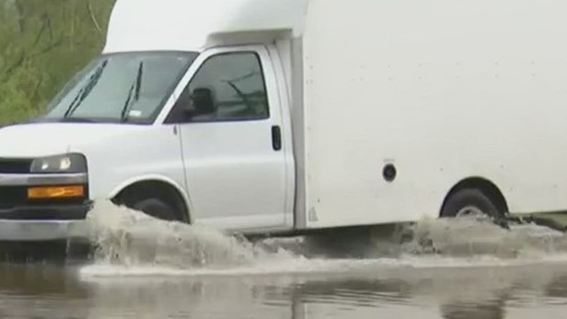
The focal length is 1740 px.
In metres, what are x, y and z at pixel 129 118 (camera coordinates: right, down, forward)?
(-1.43, -0.38, 16.14)

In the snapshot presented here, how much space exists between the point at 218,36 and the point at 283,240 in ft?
9.73

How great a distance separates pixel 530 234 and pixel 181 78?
417cm

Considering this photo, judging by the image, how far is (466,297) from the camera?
14.5 metres

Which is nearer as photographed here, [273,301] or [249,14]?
[273,301]

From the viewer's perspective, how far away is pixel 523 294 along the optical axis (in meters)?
14.8

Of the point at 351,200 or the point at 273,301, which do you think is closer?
the point at 273,301

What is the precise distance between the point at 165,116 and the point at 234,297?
8.22 feet

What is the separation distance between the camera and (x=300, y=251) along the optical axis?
1825 cm

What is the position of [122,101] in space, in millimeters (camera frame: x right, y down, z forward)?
(-1530, -552, 16515)

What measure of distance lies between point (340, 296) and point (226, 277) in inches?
60.2

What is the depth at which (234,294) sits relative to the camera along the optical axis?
14.4m

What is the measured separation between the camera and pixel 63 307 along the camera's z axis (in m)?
13.3

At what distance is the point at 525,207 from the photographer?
1804 centimetres

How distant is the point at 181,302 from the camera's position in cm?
1377

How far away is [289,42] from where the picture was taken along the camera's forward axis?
55.1 feet

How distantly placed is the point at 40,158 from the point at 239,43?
2.44m

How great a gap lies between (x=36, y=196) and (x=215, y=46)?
2.37 metres

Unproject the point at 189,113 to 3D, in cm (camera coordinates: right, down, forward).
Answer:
(-87, -43, 1615)

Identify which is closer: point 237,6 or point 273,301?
point 273,301

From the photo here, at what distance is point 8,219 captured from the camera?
51.4ft
